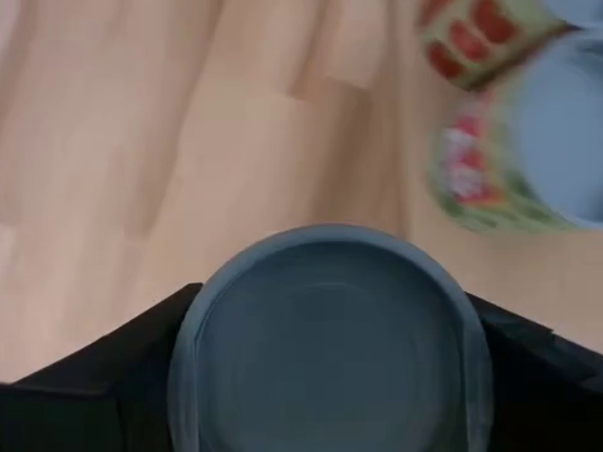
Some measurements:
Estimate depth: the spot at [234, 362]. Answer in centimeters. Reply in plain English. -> The estimated depth of the spot at [234, 362] from the camera is 8 cm.
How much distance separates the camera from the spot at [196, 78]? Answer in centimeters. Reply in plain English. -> In this image, the depth of the spot at [196, 78] is roughly 31 cm.
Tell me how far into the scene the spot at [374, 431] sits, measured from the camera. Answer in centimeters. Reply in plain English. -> The range from the camera to the spot at [374, 431] is 9 cm.
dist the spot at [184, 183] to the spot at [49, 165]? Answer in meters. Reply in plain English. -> The spot at [184, 183] and the spot at [49, 165] sit about 0.10 m from each other.
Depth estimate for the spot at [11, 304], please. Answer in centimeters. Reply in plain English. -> In camera coordinates, the spot at [11, 304] has a depth of 28 cm.
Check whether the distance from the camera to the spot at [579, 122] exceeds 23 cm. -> No
